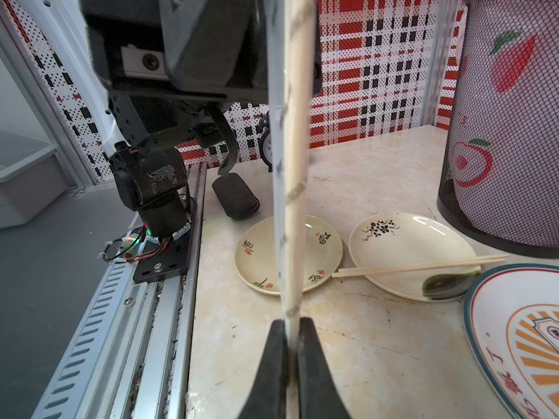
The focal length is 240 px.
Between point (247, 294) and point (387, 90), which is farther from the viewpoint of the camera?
point (387, 90)

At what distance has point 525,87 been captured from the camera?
0.225 m

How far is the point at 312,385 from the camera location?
6.6 cm

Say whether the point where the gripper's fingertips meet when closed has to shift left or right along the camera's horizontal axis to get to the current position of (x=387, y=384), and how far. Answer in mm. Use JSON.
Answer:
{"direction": "right", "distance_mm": 89}

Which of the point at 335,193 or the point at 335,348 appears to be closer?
the point at 335,348

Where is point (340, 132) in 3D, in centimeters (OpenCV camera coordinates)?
(19.5, -23.1, 73.9)

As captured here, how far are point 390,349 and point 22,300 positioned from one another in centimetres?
46.6

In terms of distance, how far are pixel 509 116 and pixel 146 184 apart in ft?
1.430

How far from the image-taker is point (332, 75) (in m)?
0.653

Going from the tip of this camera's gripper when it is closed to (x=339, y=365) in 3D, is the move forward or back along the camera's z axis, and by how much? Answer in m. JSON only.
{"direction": "forward", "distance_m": 0.123}

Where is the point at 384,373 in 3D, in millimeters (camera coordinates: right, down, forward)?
(95, 137, 210)

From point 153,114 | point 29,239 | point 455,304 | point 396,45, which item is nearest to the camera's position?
point 153,114

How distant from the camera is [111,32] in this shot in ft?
0.308

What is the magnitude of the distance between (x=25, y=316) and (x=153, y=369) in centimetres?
20.6

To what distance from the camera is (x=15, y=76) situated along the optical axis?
49.8cm

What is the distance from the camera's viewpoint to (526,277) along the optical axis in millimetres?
247

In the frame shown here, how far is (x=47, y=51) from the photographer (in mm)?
507

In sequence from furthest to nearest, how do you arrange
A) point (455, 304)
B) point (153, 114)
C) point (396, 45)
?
1. point (396, 45)
2. point (455, 304)
3. point (153, 114)

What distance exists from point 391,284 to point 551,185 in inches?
7.87

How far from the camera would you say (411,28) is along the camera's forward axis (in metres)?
0.641

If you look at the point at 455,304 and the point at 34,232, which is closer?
the point at 455,304

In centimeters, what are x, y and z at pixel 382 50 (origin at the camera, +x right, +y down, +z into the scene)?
(29.6, -42.5, 65.4)

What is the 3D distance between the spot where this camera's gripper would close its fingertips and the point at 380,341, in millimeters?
181

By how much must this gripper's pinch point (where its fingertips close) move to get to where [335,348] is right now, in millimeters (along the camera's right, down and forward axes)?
(51, 78, 136)

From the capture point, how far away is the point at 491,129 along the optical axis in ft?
0.864

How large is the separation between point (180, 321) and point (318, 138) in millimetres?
609

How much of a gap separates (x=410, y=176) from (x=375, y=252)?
25.4cm
